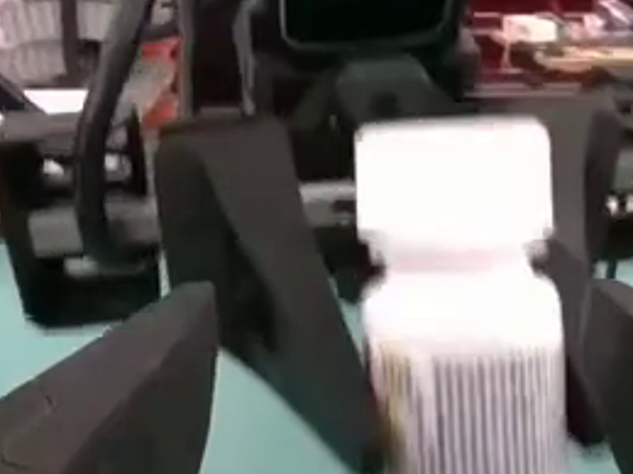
**Which half of the picture (right or left) would you mask so that the white bottle at (460, 309) stays visible?**
left

**If you counted objects on each side of the photo's vertical midline, which side's count, left or right, would include the white cap at (450, 172)?**
right

